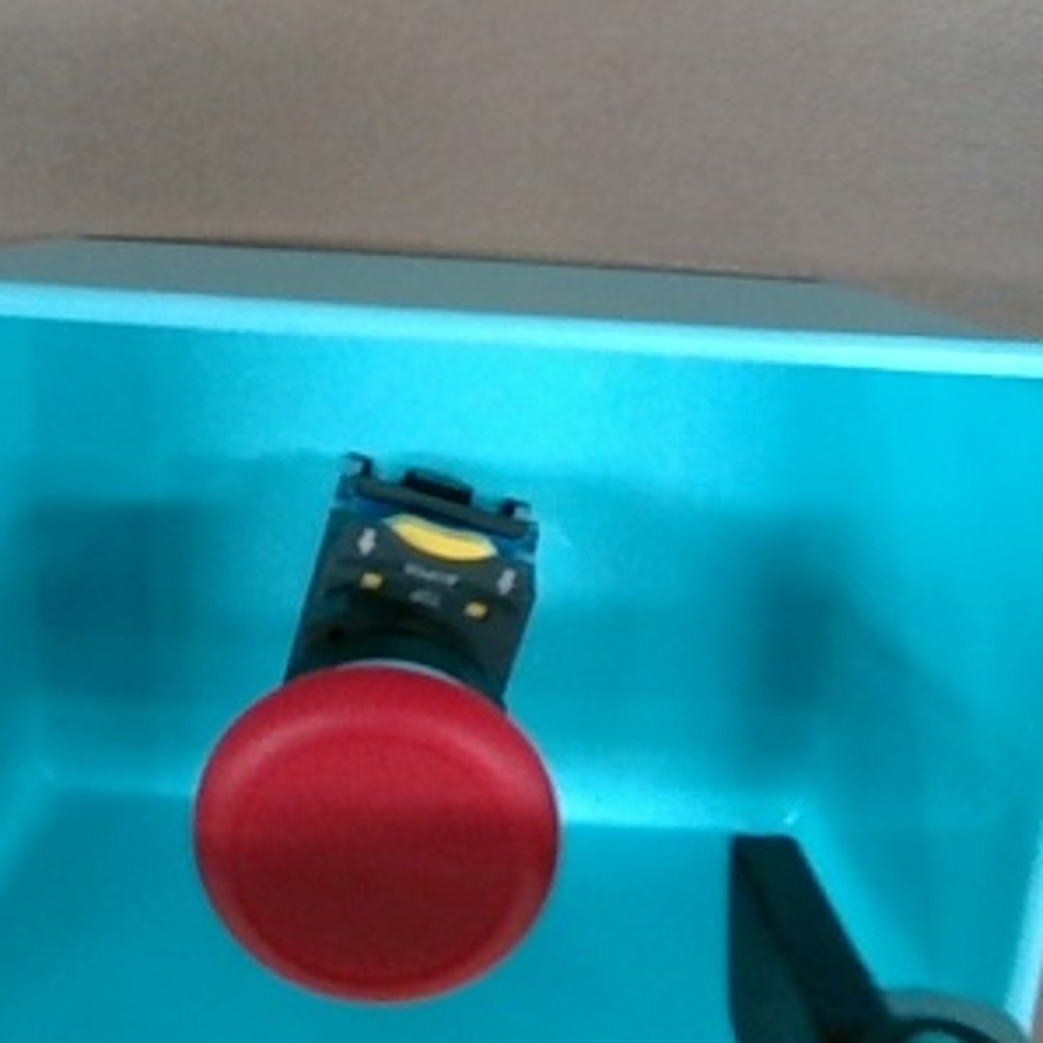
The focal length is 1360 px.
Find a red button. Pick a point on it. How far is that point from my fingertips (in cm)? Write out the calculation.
Where the fingertips would meet: at (352, 878), depth ≈ 16.4 cm
Red button: at (376, 813), depth ≈ 13.9 cm
Forward = object depth − fingertip depth = 13.9 − 16.4 = -2.5 cm
Right of the fingertips ≈ 0.4 cm
Down from the fingertips ≈ -1.6 cm
Straight-line distance = √(forward² + right² + down²) = √((-2.5)² + 0.4² + (-1.6)²) = 3.0 cm
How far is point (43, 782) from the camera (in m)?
0.220
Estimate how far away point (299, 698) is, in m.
0.140
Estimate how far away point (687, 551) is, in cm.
21.2
